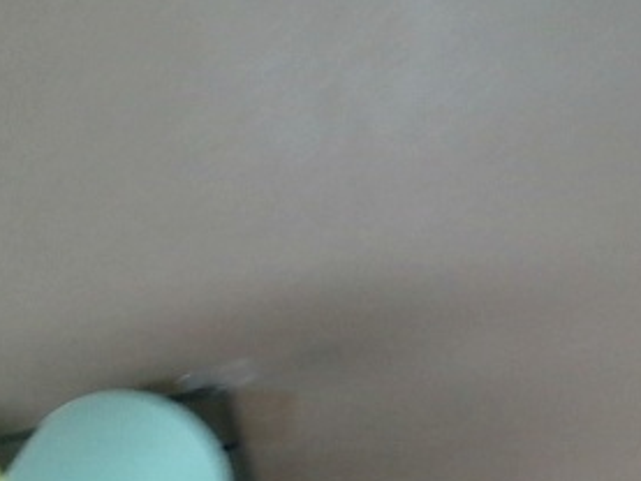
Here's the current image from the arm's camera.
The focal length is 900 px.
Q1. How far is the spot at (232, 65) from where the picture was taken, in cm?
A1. 38.8

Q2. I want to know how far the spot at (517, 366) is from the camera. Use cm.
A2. 39.5

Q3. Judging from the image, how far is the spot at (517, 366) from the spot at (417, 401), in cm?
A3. 4.7

